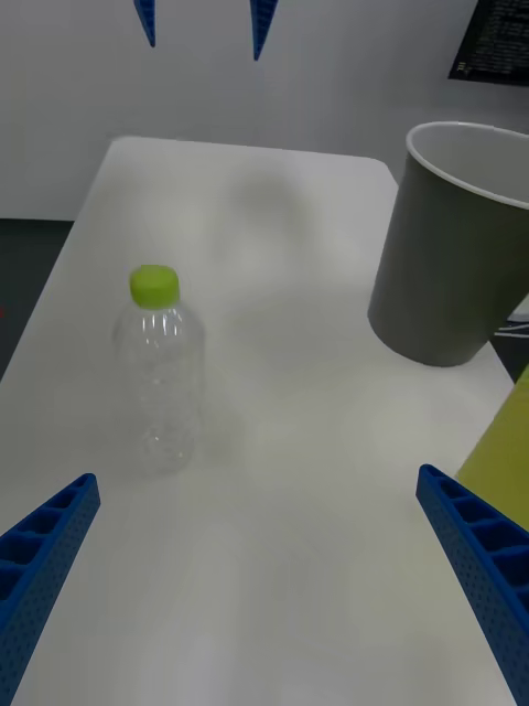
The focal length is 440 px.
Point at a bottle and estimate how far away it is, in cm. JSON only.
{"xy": [162, 351], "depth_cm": 29.6}
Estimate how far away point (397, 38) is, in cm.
153.3
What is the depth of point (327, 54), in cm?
155.0
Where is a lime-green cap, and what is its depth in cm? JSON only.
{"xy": [146, 285], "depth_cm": 27.3}
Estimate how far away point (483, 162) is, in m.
0.526
